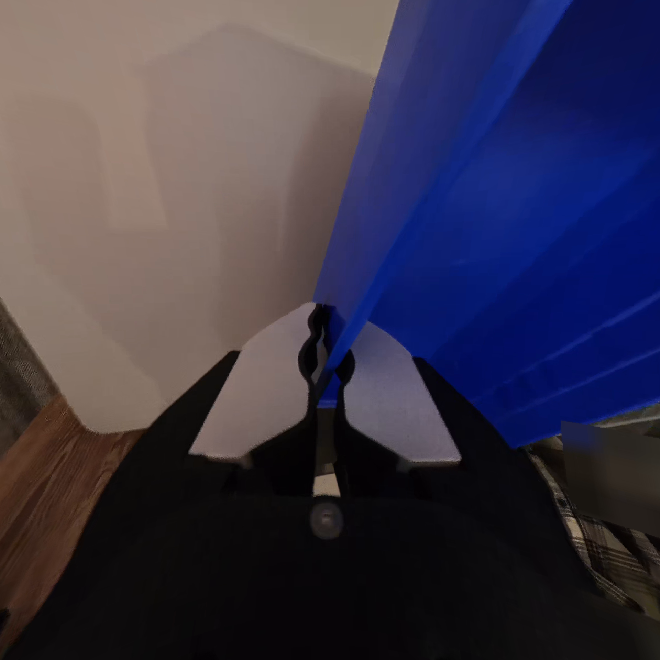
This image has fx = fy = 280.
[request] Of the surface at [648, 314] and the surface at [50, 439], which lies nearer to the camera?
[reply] The surface at [648, 314], I think.
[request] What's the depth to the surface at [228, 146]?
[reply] It's roughly 233 mm from the lens.
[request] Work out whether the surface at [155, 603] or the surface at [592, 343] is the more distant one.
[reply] The surface at [592, 343] is further.
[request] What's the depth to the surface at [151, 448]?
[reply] I'd estimate 64 mm.
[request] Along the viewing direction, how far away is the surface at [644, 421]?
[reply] Approximately 1223 mm.
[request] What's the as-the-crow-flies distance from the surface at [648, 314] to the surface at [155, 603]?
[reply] About 255 mm apart.
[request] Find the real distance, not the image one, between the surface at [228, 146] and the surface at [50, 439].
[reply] approx 560 mm
